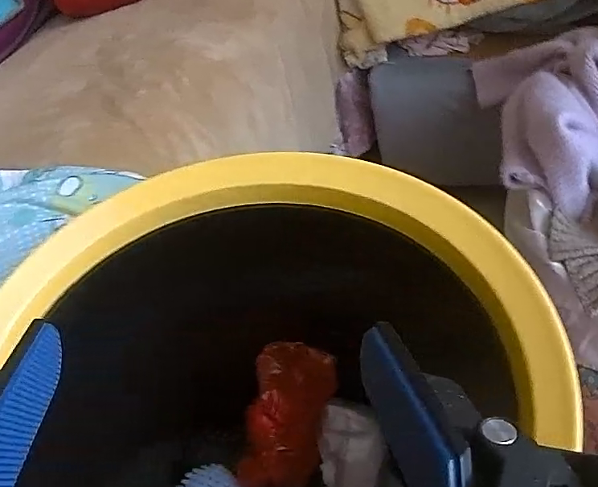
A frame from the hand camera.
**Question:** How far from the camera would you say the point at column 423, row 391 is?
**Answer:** 92 mm.

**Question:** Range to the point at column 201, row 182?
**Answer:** 261 mm.

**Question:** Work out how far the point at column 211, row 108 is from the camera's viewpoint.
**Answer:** 461 mm.

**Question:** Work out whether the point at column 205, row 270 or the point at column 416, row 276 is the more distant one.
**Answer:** The point at column 205, row 270.

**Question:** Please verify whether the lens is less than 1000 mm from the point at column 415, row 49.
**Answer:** Yes.

